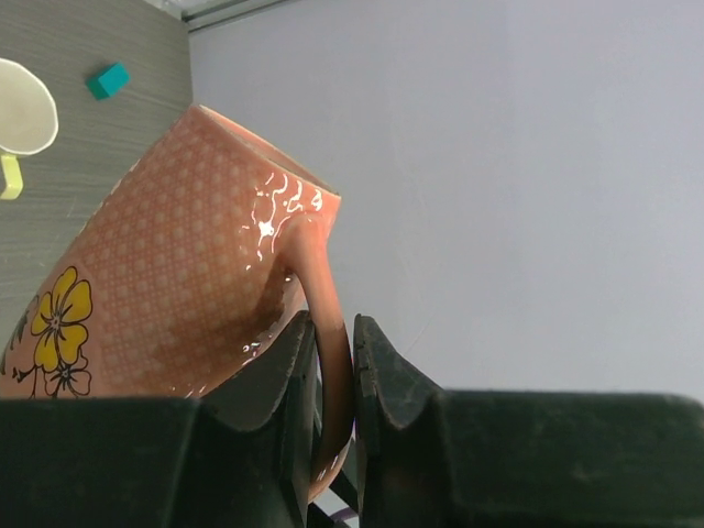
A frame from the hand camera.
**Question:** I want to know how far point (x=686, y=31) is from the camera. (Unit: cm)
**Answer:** 57 centimeters.

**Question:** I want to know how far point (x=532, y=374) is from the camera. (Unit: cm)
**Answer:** 65 centimeters.

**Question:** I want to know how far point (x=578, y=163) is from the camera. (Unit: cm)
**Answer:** 62 centimeters.

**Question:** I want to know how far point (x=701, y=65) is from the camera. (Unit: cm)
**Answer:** 56 centimeters.

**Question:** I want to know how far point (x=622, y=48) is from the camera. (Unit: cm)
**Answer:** 59 centimeters.

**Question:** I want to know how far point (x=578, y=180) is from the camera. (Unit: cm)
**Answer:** 62 centimeters.

